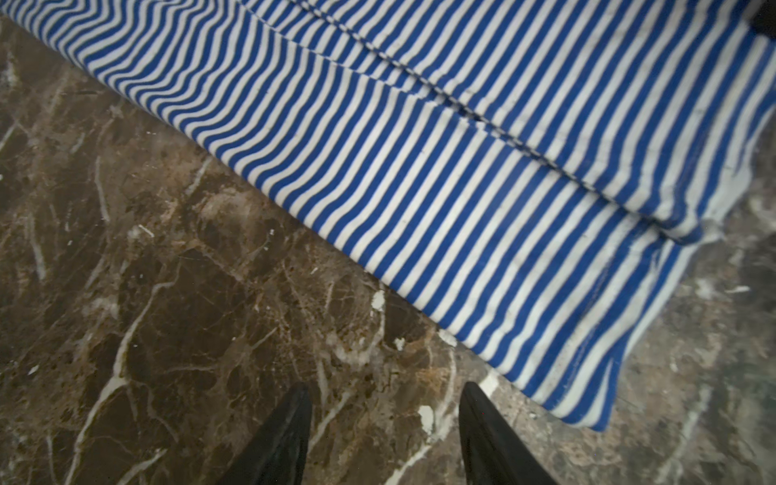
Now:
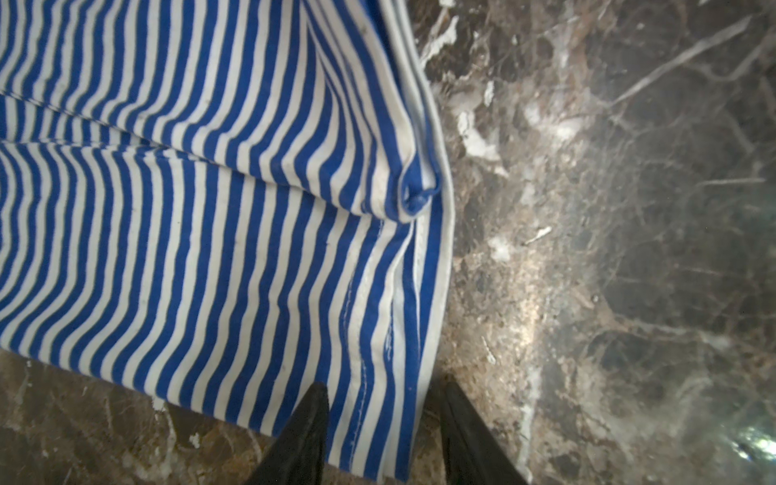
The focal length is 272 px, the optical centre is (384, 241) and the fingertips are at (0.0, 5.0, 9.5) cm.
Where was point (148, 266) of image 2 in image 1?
[418, 197]
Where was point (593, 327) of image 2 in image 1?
[762, 372]
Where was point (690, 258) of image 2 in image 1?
out of view
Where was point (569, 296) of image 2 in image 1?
[749, 343]
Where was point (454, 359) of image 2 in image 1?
[643, 356]
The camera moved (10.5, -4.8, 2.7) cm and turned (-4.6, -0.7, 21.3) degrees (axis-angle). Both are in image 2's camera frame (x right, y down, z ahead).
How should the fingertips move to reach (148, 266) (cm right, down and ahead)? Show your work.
Match in image 1: (418, 197)
Lens distortion: small
Corrected for the turn = (418, 197) rotated by (4.6, 0.7, -21.3) degrees = (399, 164)
Shift in x = 399 - 148 = 251 px
Pixels from centre = 399 - 384 = 15 px
Depth = (focal length * move right - pixels from centre * move ahead) / shift = (272 * 10.5 - 15 * 2.7) / 251 = (2856 - 40.5) / 251 = 2815.5 / 251 = 11.2 cm
Right of the camera ≈ -9.8 cm
Down from the camera ≈ 0.9 cm
From the fingertips = (right, down, depth) - fingertips = (-9.8, 0.9, 11.2) - (0.0, 5.0, 9.5) = (-9.8, -4.1, 1.7) cm
Between the fingers? no
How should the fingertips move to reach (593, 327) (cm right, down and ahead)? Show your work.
Match in image 1: (762, 372)
Lens distortion: small
Corrected for the turn = (762, 372) rotated by (4.6, 0.7, -21.3) degrees = (784, 204)
Shift in x = 784 - 593 = 191 px
Pixels from centre = 784 - 384 = 400 px
Depth = (focal length * move right - pixels from centre * move ahead) / shift = (272 * 10.5 - 400 * 2.7) / 191 = (2856 - 1080) / 191 = 1776 / 191 = 9.3 cm
Right of the camera ≈ 7.2 cm
Down from the camera ≈ 2.7 cm
From the fingertips = (right, down, depth) - fingertips = (7.2, 2.7, 9.3) - (0.0, 5.0, 9.5) = (7.2, -2.3, -0.2) cm
Between the fingers? no
